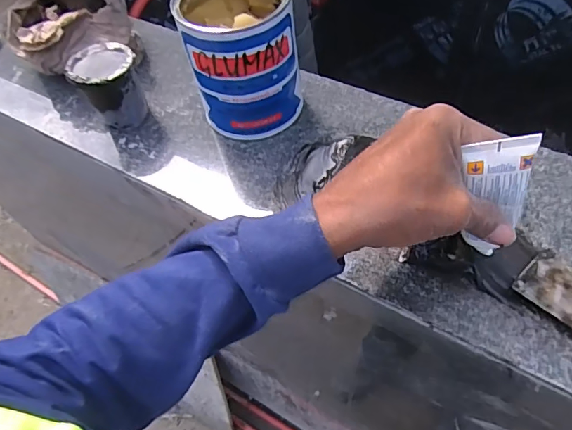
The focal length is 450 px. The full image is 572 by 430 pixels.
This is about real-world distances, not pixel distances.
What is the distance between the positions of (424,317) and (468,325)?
3.1 cm

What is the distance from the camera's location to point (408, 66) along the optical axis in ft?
6.261

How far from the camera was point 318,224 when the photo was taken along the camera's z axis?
25.5 cm

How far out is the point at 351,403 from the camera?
1.400 m

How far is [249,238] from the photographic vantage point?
26.9cm

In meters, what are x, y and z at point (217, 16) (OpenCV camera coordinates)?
(-0.064, -0.186, 0.422)

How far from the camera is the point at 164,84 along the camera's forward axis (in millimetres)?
522

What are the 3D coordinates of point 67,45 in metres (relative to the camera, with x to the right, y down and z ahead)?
(-0.234, -0.182, 0.490)

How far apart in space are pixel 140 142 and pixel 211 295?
249 mm

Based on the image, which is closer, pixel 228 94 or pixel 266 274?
pixel 266 274

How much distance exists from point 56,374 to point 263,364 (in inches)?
46.36

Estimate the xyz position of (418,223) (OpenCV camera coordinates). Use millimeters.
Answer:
(76, 5, 254)

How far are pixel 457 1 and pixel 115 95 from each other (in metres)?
1.518

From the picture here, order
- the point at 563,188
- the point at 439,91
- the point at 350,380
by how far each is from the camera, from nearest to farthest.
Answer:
the point at 563,188, the point at 350,380, the point at 439,91

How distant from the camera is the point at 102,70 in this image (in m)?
0.437

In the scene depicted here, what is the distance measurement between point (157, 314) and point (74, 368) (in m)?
0.060

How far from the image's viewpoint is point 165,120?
0.482m

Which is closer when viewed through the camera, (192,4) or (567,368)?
(567,368)

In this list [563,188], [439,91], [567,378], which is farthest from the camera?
[439,91]

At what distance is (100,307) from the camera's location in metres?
0.298

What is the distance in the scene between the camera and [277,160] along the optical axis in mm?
432

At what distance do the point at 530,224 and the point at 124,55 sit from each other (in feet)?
1.324

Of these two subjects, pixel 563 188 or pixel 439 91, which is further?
pixel 439 91
